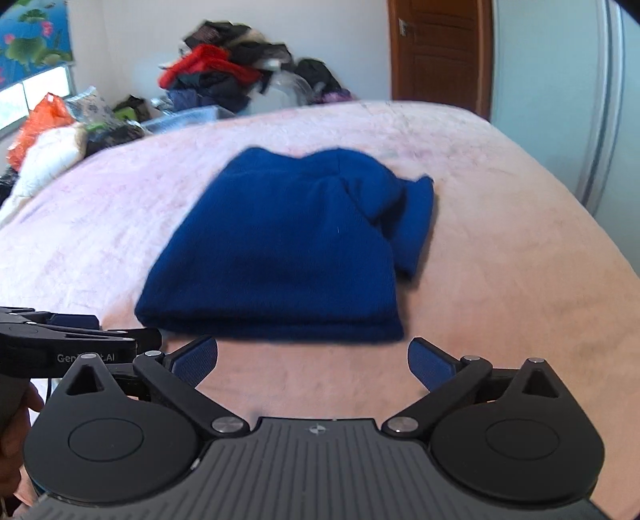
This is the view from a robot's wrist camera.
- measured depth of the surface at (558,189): 32.2 cm
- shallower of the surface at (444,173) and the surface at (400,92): the surface at (444,173)
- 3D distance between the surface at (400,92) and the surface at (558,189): 217.4 cm
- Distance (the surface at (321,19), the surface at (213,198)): 237.8 cm
